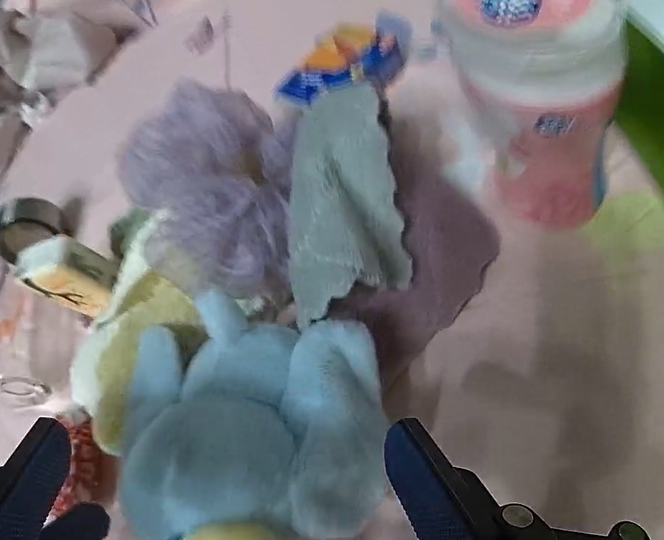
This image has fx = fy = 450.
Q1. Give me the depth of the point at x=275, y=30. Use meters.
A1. The z-distance from the camera to the point at x=275, y=30 is 0.350 metres.

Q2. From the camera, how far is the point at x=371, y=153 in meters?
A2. The distance between the lens and the point at x=371, y=153 is 0.171 metres.

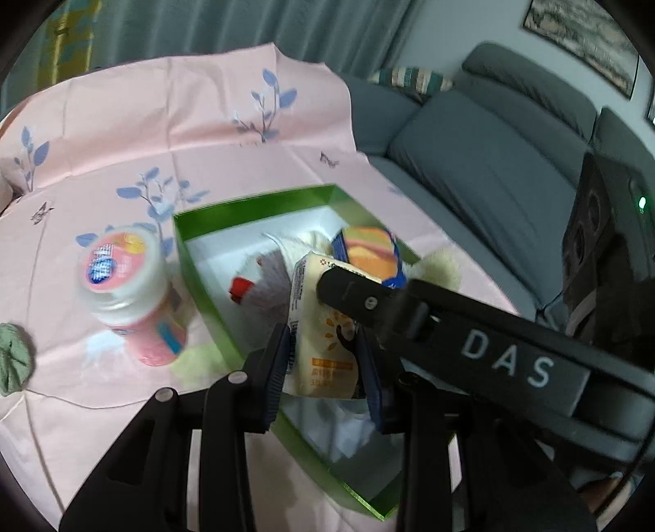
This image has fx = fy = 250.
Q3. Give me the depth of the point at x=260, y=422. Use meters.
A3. The z-distance from the camera to the point at x=260, y=422 is 0.063 metres.

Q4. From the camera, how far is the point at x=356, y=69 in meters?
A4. The distance between the lens and the point at x=356, y=69 is 1.009 metres.

